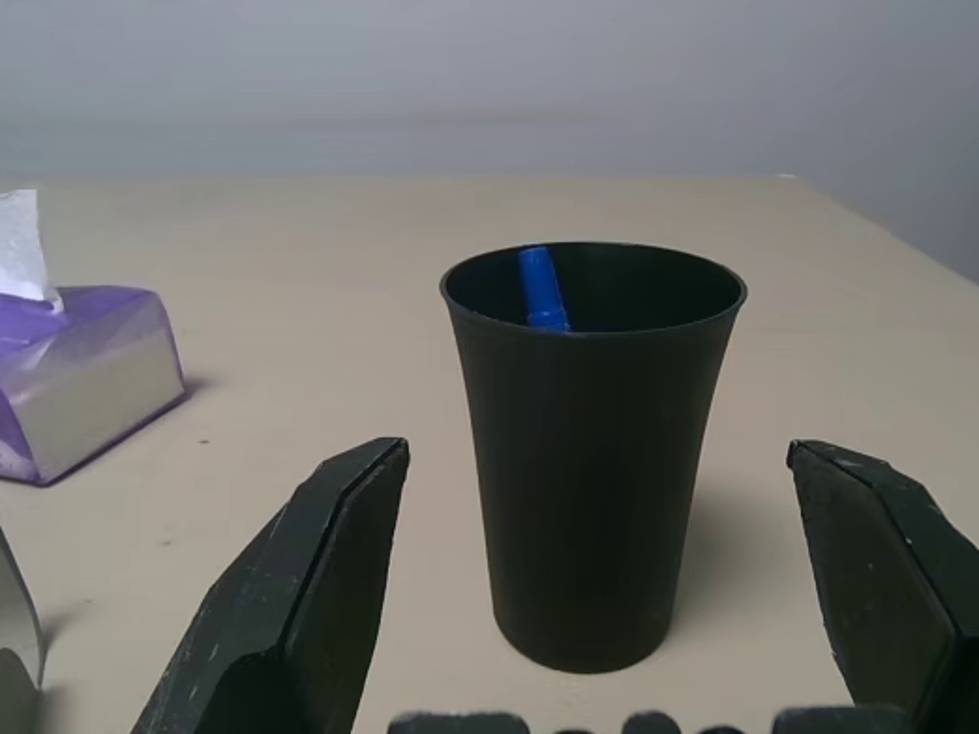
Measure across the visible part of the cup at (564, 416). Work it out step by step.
Real size: about 12.8 cm
Endpoints: (512, 642), (604, 243)
Size in pixels = sqrt((604 - 512)^2 + (642 - 243)^2) = 409 px
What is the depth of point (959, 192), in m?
1.395
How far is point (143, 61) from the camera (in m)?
1.326
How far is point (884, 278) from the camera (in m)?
0.585
